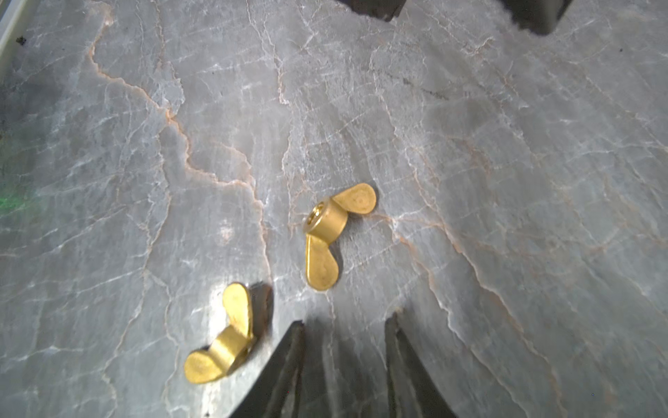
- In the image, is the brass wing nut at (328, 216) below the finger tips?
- no
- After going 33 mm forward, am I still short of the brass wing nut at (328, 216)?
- no
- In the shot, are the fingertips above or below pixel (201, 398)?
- above
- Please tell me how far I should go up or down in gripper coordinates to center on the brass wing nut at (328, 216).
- up by 41 mm
